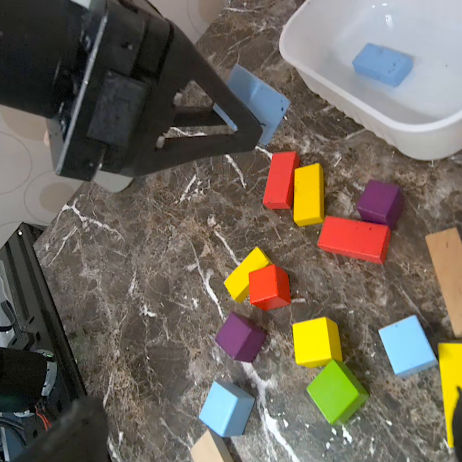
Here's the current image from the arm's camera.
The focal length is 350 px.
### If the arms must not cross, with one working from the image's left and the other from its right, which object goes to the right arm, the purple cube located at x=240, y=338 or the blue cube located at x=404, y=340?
The blue cube

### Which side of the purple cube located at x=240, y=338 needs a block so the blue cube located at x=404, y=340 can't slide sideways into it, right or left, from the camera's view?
Right

